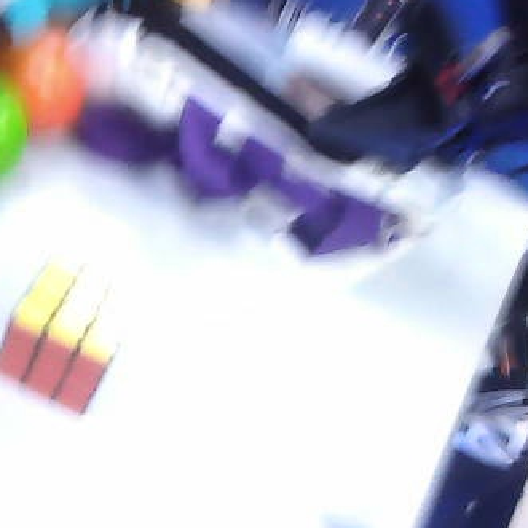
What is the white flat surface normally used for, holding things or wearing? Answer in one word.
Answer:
Holding
find the forward offset of the point at (58, 338) from the fingertips along the gripper's axis
Give it in meters. Tell me briefly.
Answer:
Roughly 0.231 metres ahead of the tips.
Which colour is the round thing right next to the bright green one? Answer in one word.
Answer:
Orange
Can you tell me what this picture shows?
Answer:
A blurry, tilted view of a white surface with a yellow and red block, some purple pieces and bright round objects on it, and dark clutter beyond its edge.
L/R offset to the point at (58, 338) from the tips in meters? Tell me briefly.
Answer:
0.075 metres to the left, roughly.
